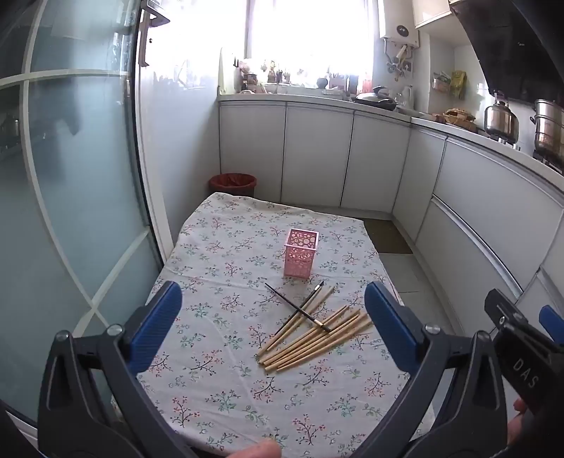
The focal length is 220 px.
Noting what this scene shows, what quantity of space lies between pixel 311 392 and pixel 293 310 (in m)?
0.19

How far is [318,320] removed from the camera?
41.7 centimetres

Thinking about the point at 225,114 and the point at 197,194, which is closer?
the point at 197,194

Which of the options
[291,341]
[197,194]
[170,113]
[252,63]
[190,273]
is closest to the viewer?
[291,341]

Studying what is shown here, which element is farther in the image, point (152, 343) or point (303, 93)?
point (303, 93)

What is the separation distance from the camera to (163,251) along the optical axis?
0.53 m

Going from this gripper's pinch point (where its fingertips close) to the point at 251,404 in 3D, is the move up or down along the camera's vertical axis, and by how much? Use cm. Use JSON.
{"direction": "down", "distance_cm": 25.9}

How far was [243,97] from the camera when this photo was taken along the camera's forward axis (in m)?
1.07

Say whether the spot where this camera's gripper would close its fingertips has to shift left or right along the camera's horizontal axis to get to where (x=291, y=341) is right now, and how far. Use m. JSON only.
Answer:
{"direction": "right", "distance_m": 0.037}

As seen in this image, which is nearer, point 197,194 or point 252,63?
point 197,194

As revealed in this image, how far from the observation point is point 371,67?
4.299 ft

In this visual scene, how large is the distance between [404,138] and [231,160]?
1098 millimetres

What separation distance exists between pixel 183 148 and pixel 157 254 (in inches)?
19.37

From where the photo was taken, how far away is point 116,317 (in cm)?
31.7

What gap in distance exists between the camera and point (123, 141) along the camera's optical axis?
33.6 centimetres

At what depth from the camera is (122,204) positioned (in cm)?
36.9

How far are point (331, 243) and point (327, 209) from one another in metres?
0.79

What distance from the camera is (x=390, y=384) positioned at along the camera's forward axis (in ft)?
0.88

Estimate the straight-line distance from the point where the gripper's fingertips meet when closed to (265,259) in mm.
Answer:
464

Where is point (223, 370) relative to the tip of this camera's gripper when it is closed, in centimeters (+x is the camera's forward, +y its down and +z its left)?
(17.7, 22.5, 8.6)

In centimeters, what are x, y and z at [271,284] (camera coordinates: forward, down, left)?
(51.2, 15.0, 0.3)

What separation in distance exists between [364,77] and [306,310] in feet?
5.98

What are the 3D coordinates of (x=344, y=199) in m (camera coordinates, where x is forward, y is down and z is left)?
(1.361, -0.151, -0.475)

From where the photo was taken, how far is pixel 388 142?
44.54 inches

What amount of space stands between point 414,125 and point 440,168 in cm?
38.7

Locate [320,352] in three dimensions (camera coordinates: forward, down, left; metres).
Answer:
(0.349, 0.246, -0.091)

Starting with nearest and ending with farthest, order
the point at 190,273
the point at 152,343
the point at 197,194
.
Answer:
the point at 152,343, the point at 190,273, the point at 197,194
